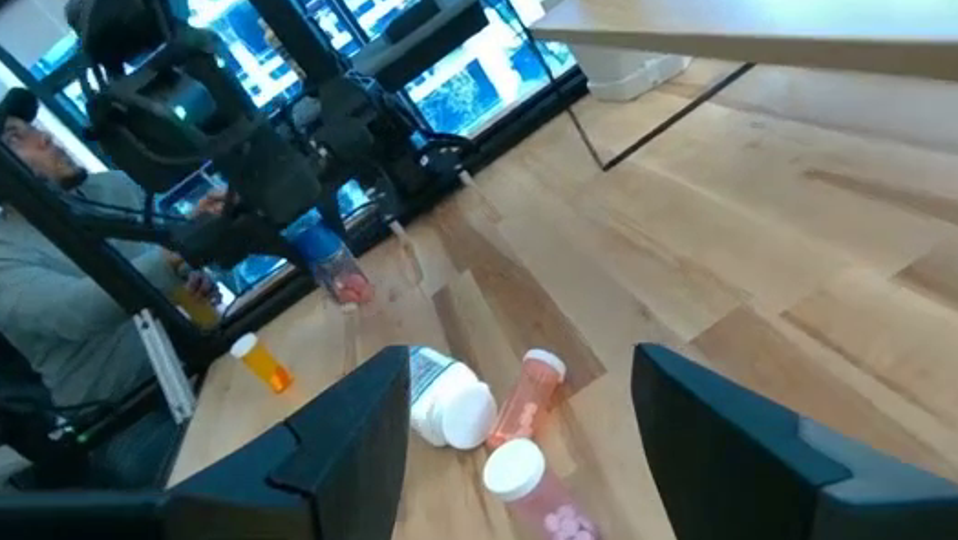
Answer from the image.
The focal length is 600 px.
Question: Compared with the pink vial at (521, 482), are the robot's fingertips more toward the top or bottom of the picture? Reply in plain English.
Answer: The robot's fingertips are nearer the top of the picture than the pink vial at (521, 482).

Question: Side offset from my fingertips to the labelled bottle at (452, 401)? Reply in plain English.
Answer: 2.4 centimeters to the left, more or less.

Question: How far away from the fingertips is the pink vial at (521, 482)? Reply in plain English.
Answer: The gap is 14.7 centimeters.

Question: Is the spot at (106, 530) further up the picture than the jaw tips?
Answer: No.

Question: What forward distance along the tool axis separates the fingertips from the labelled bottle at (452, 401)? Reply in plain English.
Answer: Estimated 20.8 centimeters.

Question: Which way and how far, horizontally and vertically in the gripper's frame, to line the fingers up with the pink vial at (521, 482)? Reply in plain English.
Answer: The gripper should go 0.8 centimeters to the right and 10.9 centimeters down.

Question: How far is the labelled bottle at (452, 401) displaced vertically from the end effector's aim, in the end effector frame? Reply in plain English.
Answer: Should be 14.4 centimeters down.

